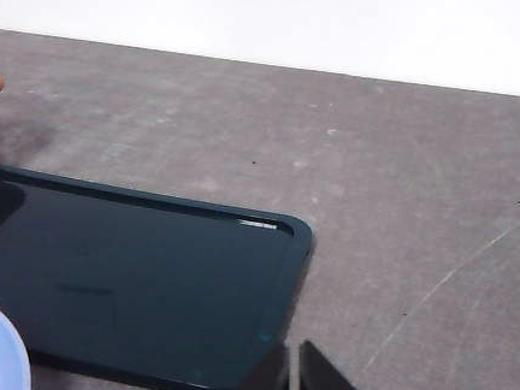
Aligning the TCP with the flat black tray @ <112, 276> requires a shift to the left.
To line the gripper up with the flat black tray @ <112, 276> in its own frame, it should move 106 millimetres to the left and 71 millimetres down.
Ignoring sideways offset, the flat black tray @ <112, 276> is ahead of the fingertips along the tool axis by 186 millimetres.
